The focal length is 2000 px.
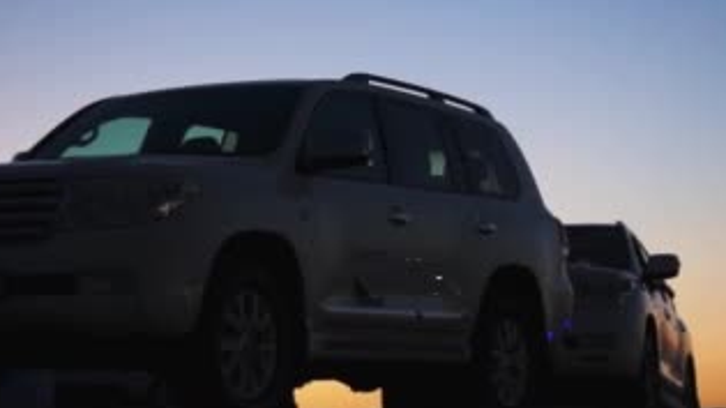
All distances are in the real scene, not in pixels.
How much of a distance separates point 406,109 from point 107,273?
2.99m

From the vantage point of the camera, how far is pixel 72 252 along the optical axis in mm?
9415

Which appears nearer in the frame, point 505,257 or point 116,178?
point 116,178

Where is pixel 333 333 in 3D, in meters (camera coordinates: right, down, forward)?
(-0.16, 0.68, 10.49)

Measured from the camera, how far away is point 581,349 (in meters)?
15.7

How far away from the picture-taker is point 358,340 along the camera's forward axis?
10.7m

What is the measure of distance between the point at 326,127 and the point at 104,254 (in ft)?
5.89

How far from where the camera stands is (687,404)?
19472 mm

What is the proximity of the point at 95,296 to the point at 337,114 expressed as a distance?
2251mm

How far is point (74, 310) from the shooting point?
9337 millimetres

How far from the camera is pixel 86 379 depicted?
13296 millimetres

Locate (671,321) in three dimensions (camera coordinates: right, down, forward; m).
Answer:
(2.82, 1.07, 18.28)

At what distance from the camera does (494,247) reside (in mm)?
12058

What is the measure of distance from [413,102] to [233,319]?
2.60 meters

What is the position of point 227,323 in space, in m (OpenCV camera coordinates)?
(-0.66, 0.58, 9.74)

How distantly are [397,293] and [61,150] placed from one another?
83.1 inches

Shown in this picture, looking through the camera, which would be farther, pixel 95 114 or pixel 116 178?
pixel 95 114

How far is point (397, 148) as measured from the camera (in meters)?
11.5

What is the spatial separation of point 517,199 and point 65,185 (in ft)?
12.8

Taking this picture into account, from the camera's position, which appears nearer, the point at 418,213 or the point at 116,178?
the point at 116,178

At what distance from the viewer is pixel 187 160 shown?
9904mm
